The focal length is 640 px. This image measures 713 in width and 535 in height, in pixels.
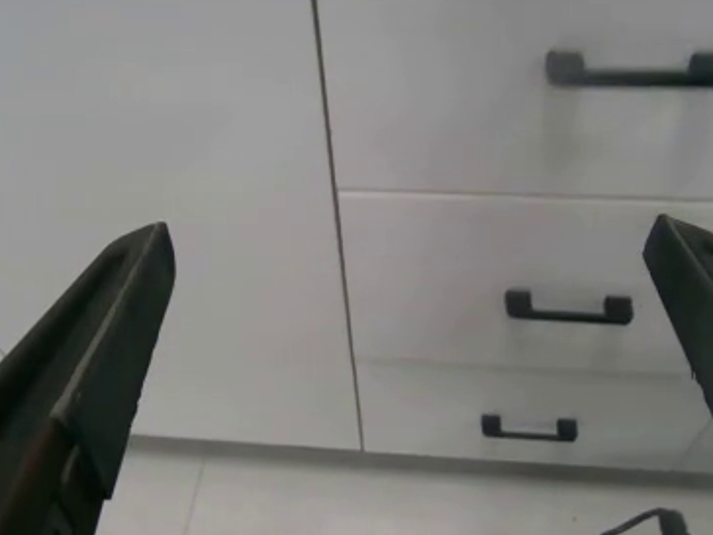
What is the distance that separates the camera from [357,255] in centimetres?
49.8

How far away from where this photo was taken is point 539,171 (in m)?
0.419

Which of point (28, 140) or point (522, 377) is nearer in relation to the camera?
point (28, 140)

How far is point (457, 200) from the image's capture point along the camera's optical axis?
445 millimetres

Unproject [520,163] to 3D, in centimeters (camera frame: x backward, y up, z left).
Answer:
(-41.5, 6.8, -10.7)

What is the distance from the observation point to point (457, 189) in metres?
0.437

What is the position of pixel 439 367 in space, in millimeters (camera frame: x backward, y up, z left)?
(-611, -95, -80)

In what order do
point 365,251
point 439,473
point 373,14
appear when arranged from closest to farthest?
point 373,14 < point 365,251 < point 439,473

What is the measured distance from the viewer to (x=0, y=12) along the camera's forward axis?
0.362m

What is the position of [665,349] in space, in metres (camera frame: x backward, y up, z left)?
(-0.558, -0.073, -0.273)

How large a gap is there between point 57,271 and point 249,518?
436 mm

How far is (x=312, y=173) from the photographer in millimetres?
438

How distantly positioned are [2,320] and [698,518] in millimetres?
820

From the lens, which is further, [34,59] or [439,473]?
[439,473]

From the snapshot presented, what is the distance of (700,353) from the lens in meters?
0.108

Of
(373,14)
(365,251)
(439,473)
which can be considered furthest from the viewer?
(439,473)

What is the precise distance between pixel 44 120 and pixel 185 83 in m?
0.106

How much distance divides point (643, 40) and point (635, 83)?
0.076ft

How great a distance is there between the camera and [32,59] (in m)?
0.385

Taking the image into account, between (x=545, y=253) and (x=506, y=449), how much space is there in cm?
33.5

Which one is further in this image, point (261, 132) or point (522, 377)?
point (522, 377)

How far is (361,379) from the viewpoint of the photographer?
0.638 meters

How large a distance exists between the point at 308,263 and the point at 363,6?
0.220 metres
